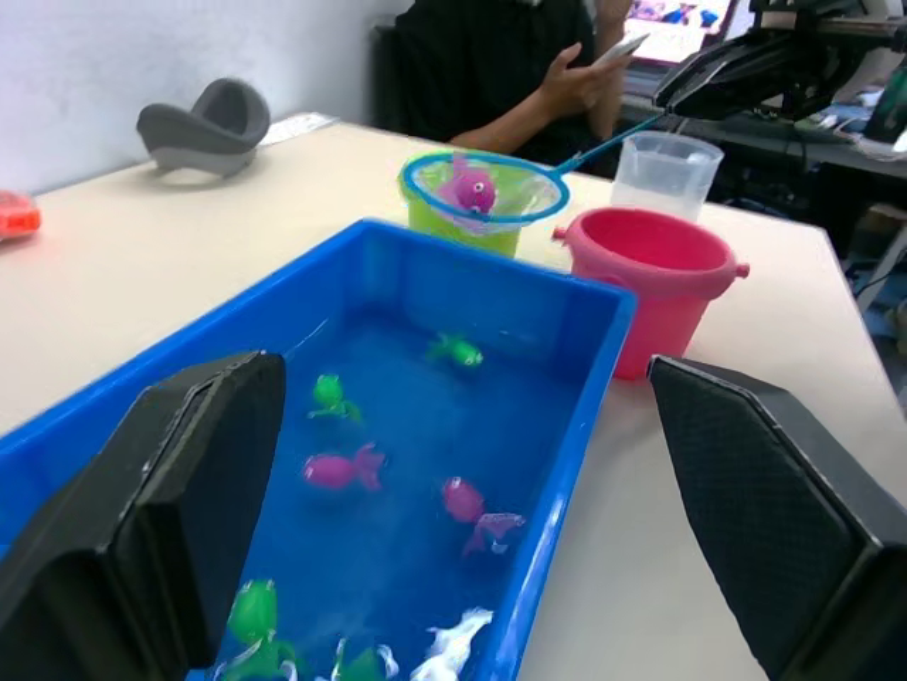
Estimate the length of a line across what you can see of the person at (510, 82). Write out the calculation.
Actual size ~ 44.5 cm
Edges: (373, 82), (621, 82)
Size in the image = 621 - 373 = 248 px
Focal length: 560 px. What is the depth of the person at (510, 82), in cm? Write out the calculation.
Distance = focal length * actual size / size in the image = 560 * 44.5 / 248 = 100.5 cm
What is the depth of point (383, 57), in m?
0.992
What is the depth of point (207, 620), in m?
0.062
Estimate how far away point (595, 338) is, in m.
0.318
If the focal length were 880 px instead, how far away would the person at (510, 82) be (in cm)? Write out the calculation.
Distance = focal length * actual size / size in the image = 880 * 44.5 / 248 = 157.9 cm
